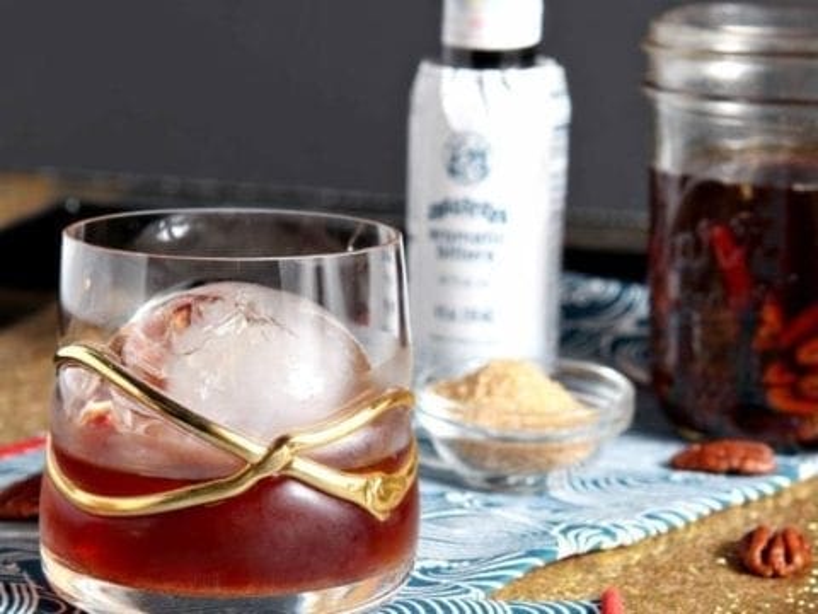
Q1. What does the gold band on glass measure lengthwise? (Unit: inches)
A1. Approximately 3.6 inches.

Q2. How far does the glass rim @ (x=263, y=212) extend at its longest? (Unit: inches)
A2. Approximately 3.4 inches.

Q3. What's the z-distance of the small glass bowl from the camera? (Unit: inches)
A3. Approximately 34.0 inches.

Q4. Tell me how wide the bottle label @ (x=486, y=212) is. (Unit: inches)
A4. Approximately 1.9 inches.

